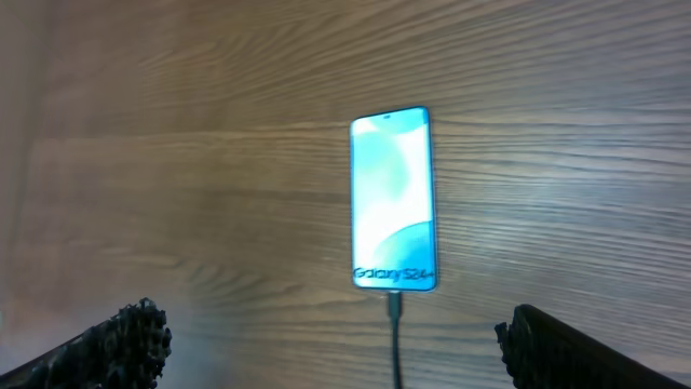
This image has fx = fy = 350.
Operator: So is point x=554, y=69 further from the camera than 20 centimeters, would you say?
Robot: Yes
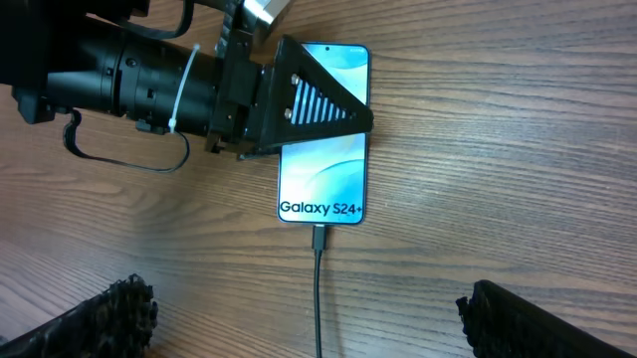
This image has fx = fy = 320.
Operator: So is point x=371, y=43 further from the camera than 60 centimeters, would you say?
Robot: No
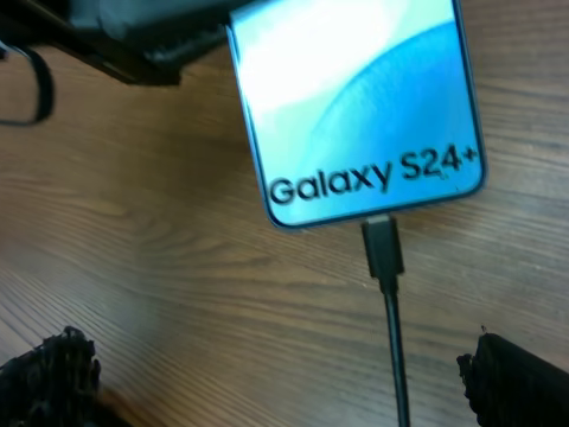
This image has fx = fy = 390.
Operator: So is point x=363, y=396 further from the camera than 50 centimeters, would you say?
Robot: No
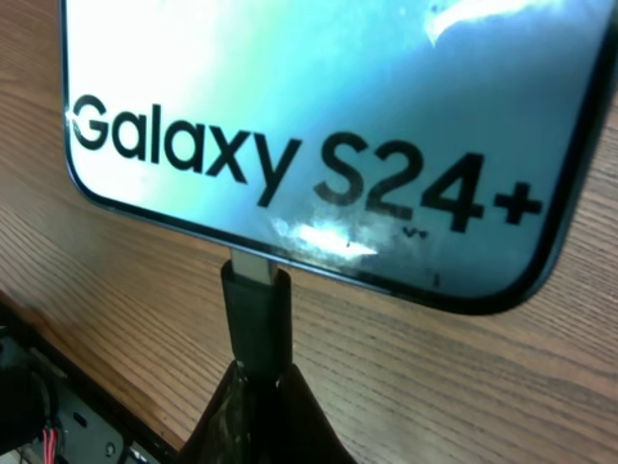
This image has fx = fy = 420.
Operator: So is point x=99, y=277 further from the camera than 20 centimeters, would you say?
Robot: Yes
